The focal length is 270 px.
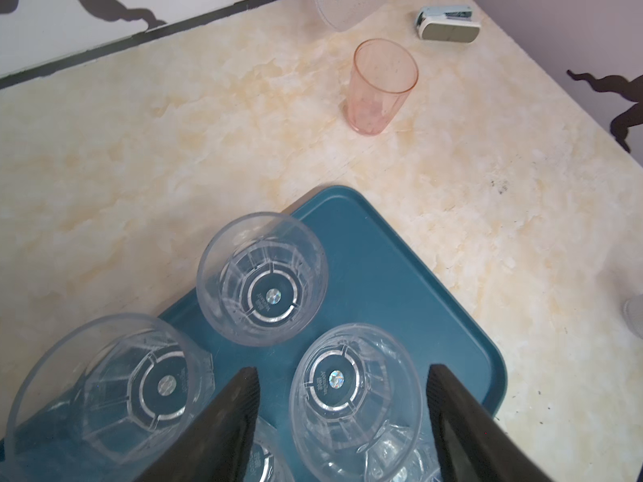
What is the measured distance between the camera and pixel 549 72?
0.490 m

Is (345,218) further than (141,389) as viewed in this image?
Yes

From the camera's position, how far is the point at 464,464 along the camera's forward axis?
0.074 m

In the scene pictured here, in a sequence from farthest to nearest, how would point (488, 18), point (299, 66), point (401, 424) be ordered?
point (488, 18) → point (299, 66) → point (401, 424)

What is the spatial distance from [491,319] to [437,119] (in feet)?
0.844

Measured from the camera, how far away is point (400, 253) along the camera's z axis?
0.296 metres

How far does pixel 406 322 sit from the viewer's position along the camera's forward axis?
0.904ft

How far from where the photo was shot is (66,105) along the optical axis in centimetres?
30.0

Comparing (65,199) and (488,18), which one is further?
(488,18)

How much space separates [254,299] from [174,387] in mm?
88

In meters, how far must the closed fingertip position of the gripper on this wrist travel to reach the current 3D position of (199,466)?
0.047

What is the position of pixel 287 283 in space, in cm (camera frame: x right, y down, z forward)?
(-3.2, 3.8, 27.1)

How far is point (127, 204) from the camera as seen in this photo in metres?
0.279

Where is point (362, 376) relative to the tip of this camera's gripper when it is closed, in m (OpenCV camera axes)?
(0.033, 0.071, 0.158)

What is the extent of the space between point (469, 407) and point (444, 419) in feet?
0.043

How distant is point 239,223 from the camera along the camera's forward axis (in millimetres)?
193

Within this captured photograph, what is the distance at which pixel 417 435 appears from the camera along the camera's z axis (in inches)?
6.57

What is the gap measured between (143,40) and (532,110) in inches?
22.54

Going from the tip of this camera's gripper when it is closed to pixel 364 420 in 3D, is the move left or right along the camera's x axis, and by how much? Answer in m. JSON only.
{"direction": "right", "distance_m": 0.033}

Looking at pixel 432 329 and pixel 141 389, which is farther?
pixel 432 329

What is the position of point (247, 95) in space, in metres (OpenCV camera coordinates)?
(-0.091, -0.169, 0.335)

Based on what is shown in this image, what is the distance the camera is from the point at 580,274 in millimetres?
327

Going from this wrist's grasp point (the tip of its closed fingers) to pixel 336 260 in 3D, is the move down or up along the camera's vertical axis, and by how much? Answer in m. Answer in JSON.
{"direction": "up", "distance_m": 0.029}

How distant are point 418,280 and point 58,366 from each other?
0.282 metres

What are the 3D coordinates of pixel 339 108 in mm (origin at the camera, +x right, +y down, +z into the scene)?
(25, -164, 350)

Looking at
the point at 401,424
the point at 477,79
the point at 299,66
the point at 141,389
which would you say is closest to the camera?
the point at 401,424

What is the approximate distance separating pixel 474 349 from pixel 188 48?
0.473m
